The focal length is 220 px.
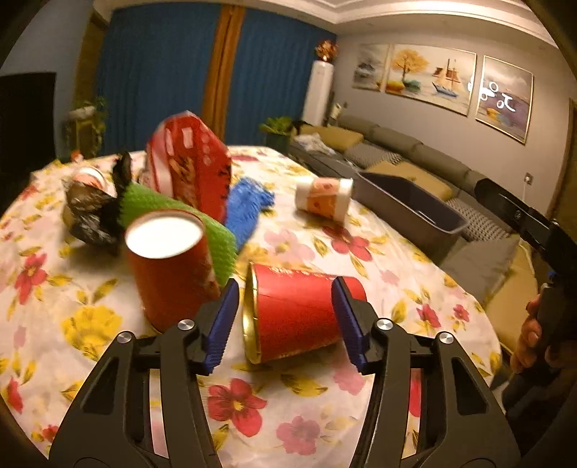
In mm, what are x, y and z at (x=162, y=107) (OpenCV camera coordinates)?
(-1711, -1690, 2354)

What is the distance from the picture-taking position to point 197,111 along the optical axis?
2.63m

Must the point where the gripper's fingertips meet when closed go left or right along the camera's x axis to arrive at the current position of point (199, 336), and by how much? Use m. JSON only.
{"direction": "left", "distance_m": 0.033}

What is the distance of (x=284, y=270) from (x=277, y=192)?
0.873 feet

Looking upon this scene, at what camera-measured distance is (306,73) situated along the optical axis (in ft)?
9.58

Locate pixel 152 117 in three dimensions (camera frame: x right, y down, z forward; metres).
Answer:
(-1.860, -1.563, 2.347)

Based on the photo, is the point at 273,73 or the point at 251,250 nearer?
the point at 251,250

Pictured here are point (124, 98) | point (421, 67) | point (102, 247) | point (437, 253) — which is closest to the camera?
point (102, 247)

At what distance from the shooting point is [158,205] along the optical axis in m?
0.16

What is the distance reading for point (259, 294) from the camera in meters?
0.12

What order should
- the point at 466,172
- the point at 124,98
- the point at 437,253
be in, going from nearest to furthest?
the point at 437,253
the point at 466,172
the point at 124,98

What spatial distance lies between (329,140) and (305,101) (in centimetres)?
109.5

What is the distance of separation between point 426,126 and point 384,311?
2.56m

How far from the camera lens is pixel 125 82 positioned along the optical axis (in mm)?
1851

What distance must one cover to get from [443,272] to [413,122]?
2525 millimetres

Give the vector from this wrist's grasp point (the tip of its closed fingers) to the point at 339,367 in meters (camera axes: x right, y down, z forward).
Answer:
(0.043, 0.074, 0.014)

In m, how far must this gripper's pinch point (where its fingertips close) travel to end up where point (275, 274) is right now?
0.01

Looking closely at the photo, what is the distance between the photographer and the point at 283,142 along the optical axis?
142.5 cm

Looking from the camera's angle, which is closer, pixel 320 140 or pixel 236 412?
pixel 236 412

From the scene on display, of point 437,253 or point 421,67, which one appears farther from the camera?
point 421,67

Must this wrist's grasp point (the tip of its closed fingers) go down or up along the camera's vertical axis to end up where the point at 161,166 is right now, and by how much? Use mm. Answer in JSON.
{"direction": "up", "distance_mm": 98}

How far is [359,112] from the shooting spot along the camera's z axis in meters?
2.75

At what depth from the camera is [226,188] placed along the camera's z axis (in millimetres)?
190

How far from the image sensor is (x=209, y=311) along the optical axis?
85 millimetres

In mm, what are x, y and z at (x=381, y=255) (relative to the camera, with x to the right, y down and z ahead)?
(133, 36, 287)

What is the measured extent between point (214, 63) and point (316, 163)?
2134mm

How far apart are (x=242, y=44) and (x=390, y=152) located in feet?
8.38
